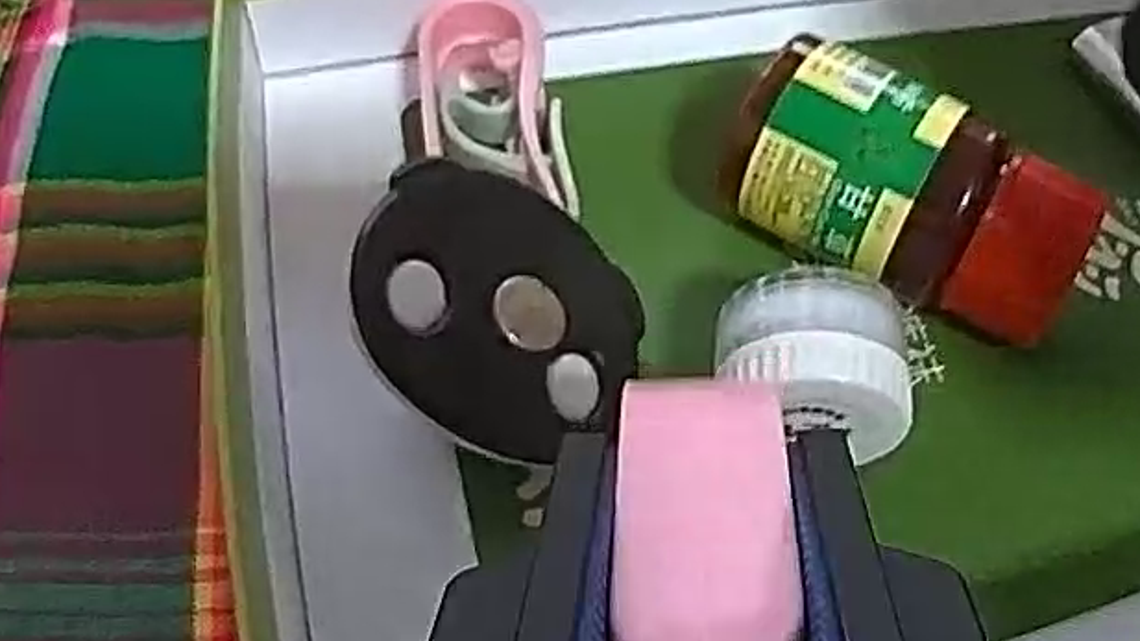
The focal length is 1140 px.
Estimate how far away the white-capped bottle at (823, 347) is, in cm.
15.6
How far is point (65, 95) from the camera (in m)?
0.196
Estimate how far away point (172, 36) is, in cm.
21.0
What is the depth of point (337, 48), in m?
0.202
